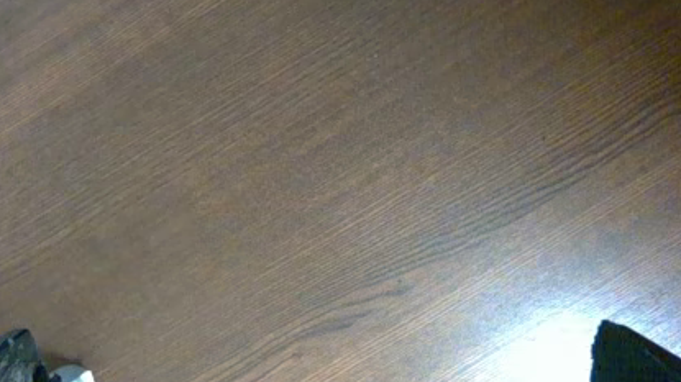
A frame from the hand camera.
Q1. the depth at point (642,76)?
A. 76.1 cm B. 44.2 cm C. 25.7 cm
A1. B. 44.2 cm

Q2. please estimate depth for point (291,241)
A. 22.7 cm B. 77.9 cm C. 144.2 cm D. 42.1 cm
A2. D. 42.1 cm

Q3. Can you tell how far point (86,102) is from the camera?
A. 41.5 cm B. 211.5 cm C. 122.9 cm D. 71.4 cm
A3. A. 41.5 cm

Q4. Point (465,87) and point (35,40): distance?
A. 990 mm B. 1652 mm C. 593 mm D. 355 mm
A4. D. 355 mm

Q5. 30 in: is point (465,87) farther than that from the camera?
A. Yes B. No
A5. B. No

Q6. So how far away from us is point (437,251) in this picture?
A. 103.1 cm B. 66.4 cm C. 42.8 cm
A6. C. 42.8 cm

